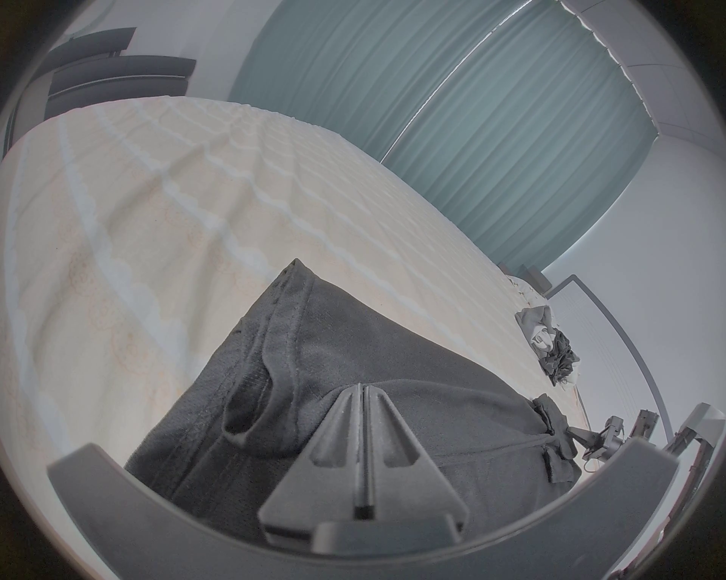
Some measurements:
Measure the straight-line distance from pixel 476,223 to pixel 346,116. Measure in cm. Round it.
131
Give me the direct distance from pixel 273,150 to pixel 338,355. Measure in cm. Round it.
35
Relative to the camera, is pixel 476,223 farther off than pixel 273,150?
Yep
